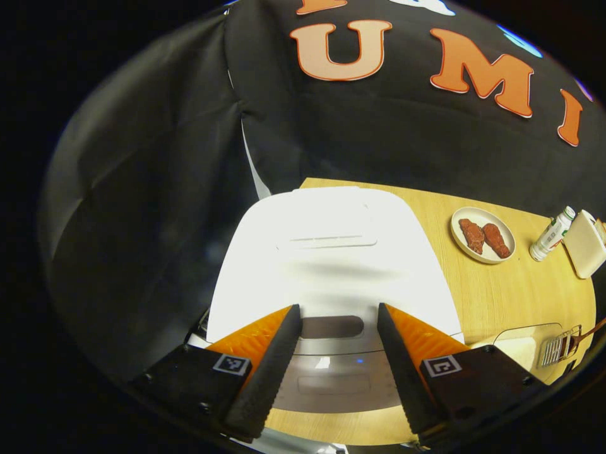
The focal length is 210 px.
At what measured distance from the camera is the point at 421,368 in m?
0.059

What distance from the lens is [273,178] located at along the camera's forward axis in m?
0.956

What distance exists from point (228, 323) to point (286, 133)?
2.532ft

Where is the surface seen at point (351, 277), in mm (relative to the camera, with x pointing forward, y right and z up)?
(186, 46, -56)

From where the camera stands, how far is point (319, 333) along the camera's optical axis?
0.152m

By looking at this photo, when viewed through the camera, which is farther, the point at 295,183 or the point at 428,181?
the point at 295,183

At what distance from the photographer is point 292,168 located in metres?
0.871

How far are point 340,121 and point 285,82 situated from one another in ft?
0.904

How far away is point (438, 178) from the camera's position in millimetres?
554

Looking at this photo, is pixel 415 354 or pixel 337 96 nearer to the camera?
pixel 415 354

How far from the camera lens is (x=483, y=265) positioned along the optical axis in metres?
0.303

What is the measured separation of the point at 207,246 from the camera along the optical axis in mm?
754

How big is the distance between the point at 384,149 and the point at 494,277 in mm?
544

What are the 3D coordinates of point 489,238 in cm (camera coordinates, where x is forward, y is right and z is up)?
(33.6, 44.9, -3.0)

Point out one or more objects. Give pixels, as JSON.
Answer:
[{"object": "white rice cooker", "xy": [327, 253]}]

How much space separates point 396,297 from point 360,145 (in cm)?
61.6

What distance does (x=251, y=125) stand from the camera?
2.466ft

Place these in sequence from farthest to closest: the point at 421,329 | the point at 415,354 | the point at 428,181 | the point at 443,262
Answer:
1. the point at 428,181
2. the point at 443,262
3. the point at 421,329
4. the point at 415,354
